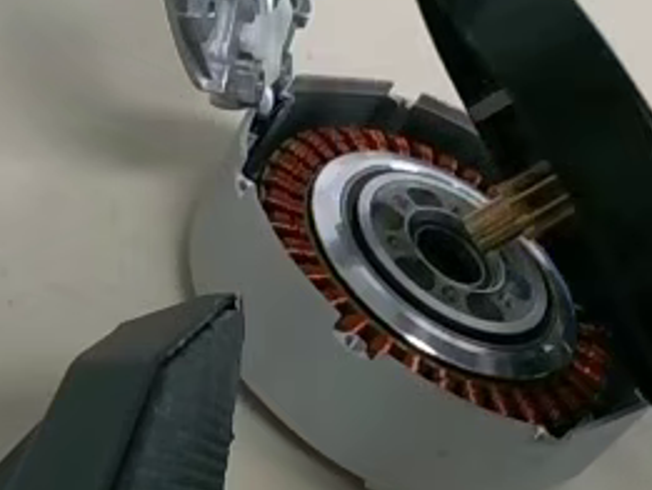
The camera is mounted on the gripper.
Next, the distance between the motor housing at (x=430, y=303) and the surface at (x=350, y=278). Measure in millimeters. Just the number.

15

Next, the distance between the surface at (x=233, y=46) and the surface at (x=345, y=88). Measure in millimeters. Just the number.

42

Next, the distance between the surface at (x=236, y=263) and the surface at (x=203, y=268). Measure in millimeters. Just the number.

11

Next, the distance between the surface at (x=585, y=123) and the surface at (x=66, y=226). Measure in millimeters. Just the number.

93

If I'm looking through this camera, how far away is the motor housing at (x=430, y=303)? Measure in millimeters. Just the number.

172

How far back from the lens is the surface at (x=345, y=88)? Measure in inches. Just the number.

8.1

